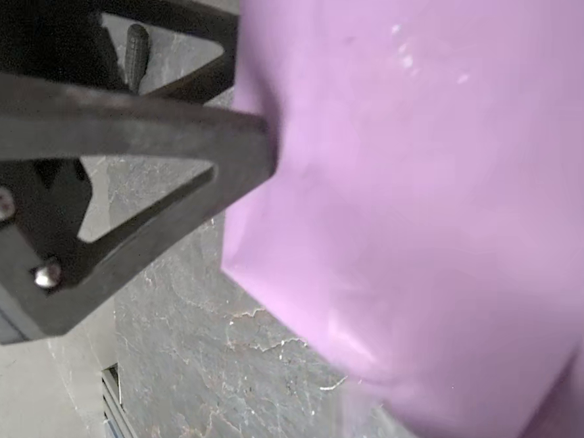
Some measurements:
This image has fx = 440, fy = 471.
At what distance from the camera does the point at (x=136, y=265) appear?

It's 12.2 cm away.

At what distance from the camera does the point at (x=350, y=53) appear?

It's 8.8 cm away.

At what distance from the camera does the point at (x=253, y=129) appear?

It's 11.1 cm away.

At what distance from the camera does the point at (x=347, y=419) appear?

It's 21.6 cm away.

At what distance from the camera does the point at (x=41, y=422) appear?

It's 63.7 cm away.

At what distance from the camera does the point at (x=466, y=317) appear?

It's 6.9 cm away.

